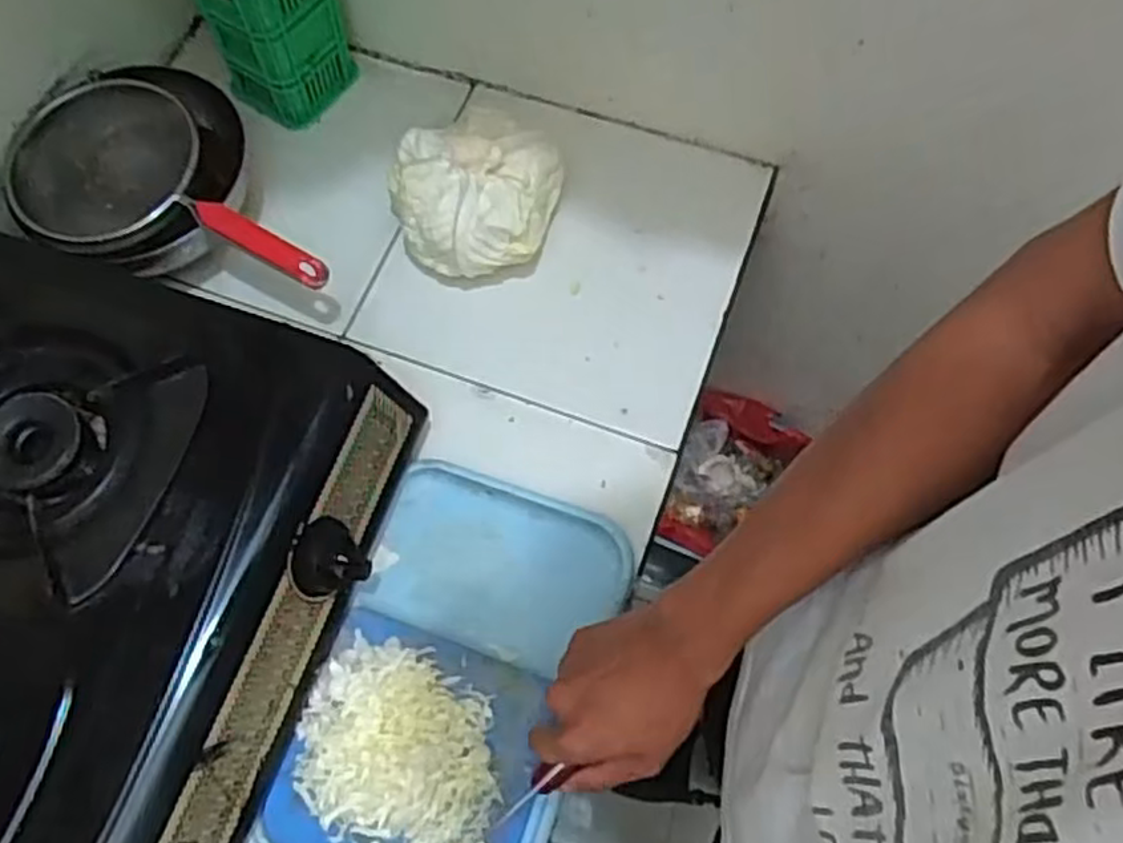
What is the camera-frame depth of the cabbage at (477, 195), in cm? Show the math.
Edges: (390, 195), (561, 195)
Physical size across the line of sight ≈ 14.8 cm
Size in pixels = 561 − 390 = 171 px
Focal length ≈ 890 px
Distance from the camera = focal length × physical size / size in pixels = 890 × 14.8 / 171 = 77.0 cm
